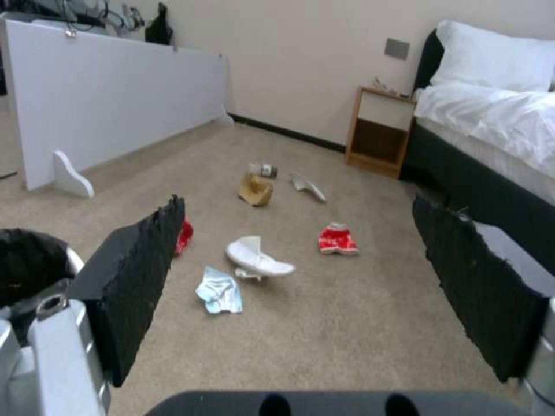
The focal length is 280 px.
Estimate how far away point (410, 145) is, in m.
2.023
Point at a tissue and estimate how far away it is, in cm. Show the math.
Pixel: (219, 290)
Edges: (195, 290), (240, 290)
Span in the image = 240 - 195 = 45 px
Physical span ≈ 12.0 cm
Depth = focal length · physical span / span in the image = 280 · 12.0 / 45 = 74.7 cm
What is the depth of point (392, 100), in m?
1.972
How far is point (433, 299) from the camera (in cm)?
95.7
